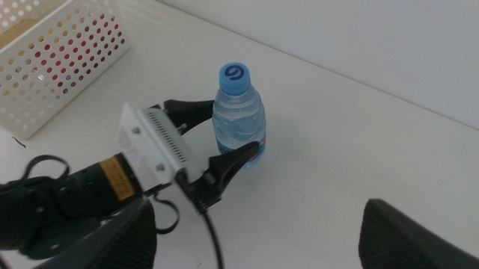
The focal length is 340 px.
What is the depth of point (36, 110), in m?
0.475
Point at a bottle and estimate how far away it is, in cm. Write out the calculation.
Location: (238, 116)
Endpoints: (212, 112), (264, 112)
Span in the image = 264 - 212 = 52 px
True span ~ 5.8 cm
Depth = focal length * true span / span in the image = 340 * 5.8 / 52 = 37.9 cm
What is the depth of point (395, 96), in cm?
50.5
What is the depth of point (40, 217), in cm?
27.9
